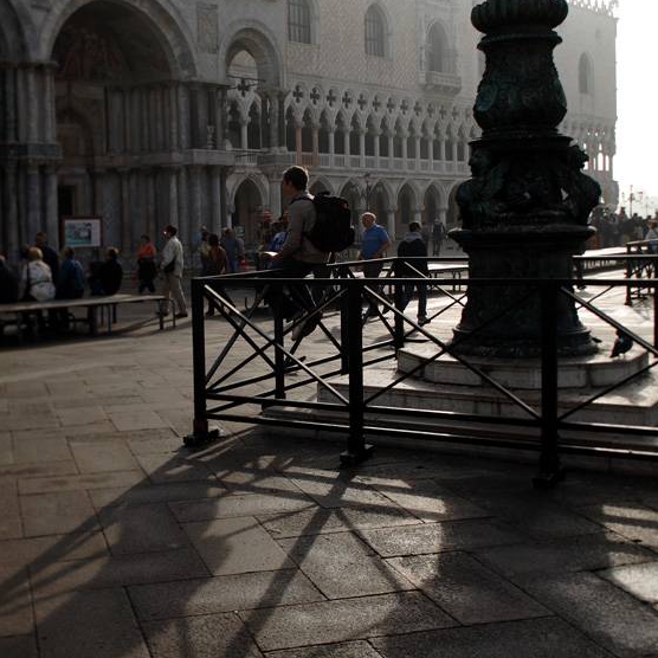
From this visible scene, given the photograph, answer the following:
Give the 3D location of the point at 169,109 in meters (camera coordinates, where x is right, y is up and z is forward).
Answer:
(-4.30, 5.93, 26.55)

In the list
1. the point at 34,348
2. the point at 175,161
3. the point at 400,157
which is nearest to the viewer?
the point at 34,348

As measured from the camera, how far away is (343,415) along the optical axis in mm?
6261

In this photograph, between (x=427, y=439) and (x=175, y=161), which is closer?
(x=427, y=439)

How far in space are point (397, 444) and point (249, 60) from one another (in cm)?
3289

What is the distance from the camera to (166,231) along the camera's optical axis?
16.2m

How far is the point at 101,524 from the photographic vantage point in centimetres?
457

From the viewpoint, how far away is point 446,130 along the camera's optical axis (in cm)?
4992

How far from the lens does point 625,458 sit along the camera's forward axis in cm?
500

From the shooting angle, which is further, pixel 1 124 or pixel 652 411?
pixel 1 124

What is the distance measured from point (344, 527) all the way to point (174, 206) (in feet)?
75.8

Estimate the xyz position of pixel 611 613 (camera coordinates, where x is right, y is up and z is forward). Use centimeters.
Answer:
(95, -96, 347)

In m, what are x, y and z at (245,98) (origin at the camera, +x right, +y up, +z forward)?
(-3.06, 8.45, 36.18)

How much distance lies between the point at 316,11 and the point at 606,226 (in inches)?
575

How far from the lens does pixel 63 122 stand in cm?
2771

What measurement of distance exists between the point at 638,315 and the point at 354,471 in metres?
8.16

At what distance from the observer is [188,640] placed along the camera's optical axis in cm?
330

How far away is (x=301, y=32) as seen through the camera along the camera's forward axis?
40.6 m

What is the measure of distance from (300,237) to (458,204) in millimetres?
1203

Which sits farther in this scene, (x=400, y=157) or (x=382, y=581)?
(x=400, y=157)

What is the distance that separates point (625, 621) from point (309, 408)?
321 cm

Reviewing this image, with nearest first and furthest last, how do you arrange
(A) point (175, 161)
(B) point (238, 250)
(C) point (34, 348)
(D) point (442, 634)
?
(D) point (442, 634)
(C) point (34, 348)
(B) point (238, 250)
(A) point (175, 161)

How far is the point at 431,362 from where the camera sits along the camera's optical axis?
6.22m
